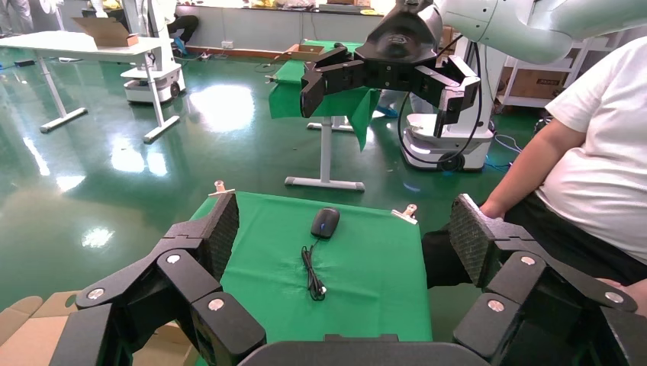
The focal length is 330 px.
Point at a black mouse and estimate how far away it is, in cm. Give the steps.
Position in the image: (326, 222)
Opposite edges: (313, 218), (337, 226)
Size in the image = √((337 − 313)² + (226 − 218)²) = 25 px
Real size ≈ 6.1 cm
Distance from the camera = focal length × real size / size in the image = 330 × 6.1 / 25 = 80.5 cm
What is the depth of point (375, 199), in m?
2.280
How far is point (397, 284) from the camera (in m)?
0.703
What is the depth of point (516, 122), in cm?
348.9
